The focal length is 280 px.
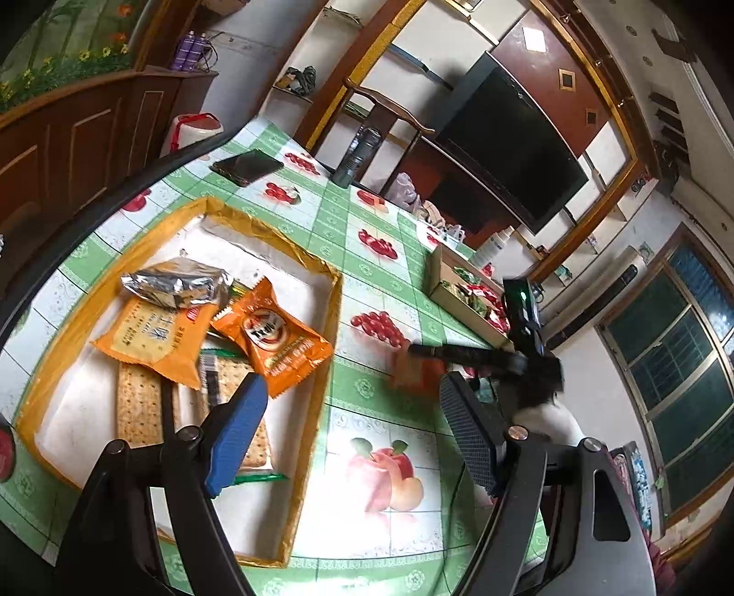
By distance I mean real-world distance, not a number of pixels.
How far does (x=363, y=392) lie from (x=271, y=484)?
0.136 meters

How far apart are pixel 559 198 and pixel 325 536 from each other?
2.307 meters

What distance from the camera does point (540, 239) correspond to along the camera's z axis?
79.50 inches

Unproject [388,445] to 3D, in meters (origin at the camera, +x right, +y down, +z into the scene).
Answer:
(0.034, 0.139, 0.247)

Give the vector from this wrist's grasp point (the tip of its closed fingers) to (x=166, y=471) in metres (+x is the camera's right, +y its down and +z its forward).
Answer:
(-0.051, 0.012, -0.077)

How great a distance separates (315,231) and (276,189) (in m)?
0.115

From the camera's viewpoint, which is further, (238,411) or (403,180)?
(403,180)

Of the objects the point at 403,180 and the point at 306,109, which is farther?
the point at 403,180

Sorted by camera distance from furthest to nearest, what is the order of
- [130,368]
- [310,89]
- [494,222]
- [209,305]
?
[494,222] → [310,89] → [209,305] → [130,368]

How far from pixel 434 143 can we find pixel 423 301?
52.28 inches

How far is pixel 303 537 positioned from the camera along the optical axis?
5.93 inches

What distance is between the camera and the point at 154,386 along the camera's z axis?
5.90 inches

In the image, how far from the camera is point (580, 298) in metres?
2.287

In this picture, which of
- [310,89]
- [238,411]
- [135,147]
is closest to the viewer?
[238,411]

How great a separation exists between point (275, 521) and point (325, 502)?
4.7 centimetres

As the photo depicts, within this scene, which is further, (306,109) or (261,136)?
(306,109)

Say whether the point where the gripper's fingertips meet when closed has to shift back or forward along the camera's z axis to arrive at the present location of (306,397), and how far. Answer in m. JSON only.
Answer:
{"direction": "forward", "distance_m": 0.091}

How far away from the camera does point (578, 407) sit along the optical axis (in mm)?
2070

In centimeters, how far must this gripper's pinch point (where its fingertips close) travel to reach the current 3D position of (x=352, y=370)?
16.2

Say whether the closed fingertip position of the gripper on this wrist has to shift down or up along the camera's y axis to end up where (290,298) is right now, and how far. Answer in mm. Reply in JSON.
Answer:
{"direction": "up", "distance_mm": 38}

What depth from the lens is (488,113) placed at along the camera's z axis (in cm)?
121.4

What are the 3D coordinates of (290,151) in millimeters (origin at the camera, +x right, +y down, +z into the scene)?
(-144, -344, 572)

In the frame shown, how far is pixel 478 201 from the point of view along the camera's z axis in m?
1.760

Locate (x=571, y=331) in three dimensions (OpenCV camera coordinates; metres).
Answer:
(2.261, 0.310, 2.279)

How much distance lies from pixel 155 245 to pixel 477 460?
0.892 feet

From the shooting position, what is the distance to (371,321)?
35.5 centimetres

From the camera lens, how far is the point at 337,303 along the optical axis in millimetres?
282
